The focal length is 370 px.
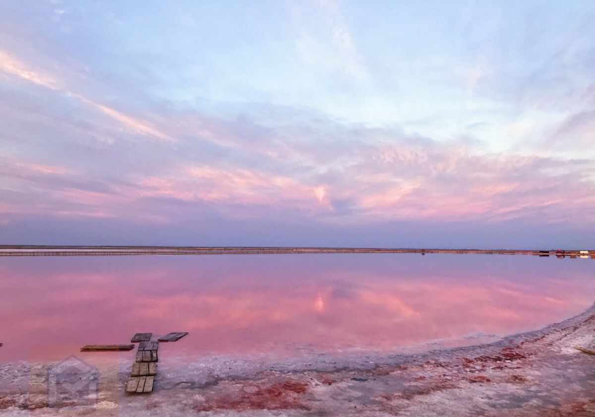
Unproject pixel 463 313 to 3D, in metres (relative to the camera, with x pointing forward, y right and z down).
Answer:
(18.28, 8.31, 5.27)

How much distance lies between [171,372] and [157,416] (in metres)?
2.59

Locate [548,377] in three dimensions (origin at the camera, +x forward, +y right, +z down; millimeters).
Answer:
(9430, 6474, 4352)

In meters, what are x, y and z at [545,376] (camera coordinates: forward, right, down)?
(9.51, 6.45, 4.36)

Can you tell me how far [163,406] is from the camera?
7.46 metres

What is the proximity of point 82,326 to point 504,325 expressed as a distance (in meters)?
17.9

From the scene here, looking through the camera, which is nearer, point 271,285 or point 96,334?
point 96,334

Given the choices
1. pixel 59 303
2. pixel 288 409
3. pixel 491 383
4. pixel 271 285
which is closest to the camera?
pixel 288 409

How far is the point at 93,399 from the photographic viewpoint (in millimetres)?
7715

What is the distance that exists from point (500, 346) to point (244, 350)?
8.83 m

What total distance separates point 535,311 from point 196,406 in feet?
62.5

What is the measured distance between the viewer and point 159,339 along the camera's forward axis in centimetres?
1275

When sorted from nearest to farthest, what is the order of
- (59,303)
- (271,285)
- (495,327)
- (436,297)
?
1. (495,327)
2. (59,303)
3. (436,297)
4. (271,285)

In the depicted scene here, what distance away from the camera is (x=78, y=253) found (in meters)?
75.4

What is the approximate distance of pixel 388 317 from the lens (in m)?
17.0

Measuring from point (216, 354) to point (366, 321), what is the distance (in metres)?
7.36

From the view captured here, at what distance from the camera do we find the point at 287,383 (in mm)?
8906

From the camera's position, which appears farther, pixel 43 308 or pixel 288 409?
pixel 43 308

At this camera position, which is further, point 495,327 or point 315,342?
point 495,327

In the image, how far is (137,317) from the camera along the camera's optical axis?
16531 mm

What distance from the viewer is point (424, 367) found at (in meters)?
10.3

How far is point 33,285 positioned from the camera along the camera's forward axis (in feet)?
85.1

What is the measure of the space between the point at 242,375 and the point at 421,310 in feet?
40.3
